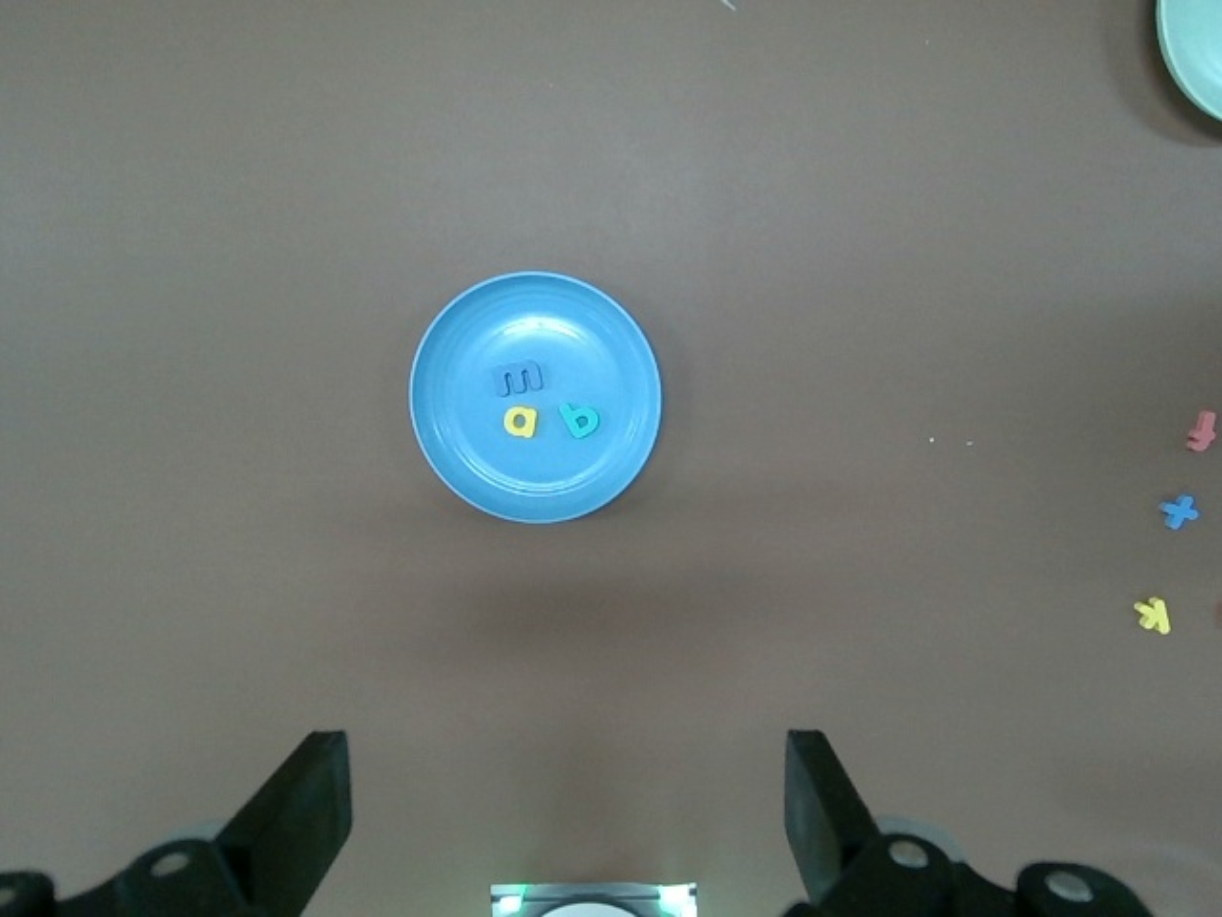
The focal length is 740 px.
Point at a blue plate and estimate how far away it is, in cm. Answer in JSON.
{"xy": [537, 386], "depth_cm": 59.5}
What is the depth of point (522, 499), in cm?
60.8
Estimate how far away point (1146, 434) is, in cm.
61.5
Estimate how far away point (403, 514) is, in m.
0.62
